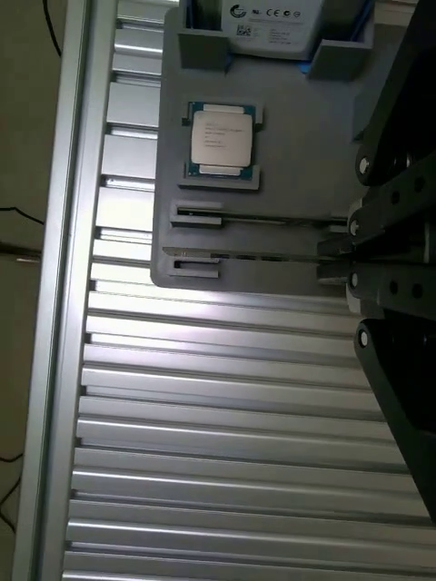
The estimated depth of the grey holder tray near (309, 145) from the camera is 0.263 meters.
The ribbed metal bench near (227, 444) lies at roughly 0.273 meters from the camera.
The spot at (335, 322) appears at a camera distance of 0.274 meters.
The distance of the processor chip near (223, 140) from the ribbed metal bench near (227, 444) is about 0.224 meters.
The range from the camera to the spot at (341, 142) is 0.264 meters.
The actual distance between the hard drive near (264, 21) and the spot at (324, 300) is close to 0.192 meters.
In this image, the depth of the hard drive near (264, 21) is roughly 0.223 meters.
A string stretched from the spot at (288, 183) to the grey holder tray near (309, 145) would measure 0.033 meters.
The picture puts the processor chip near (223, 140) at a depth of 0.248 meters.
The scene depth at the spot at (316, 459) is 0.275 meters.
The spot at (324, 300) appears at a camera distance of 0.274 meters.
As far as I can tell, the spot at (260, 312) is 0.272 meters from the camera.
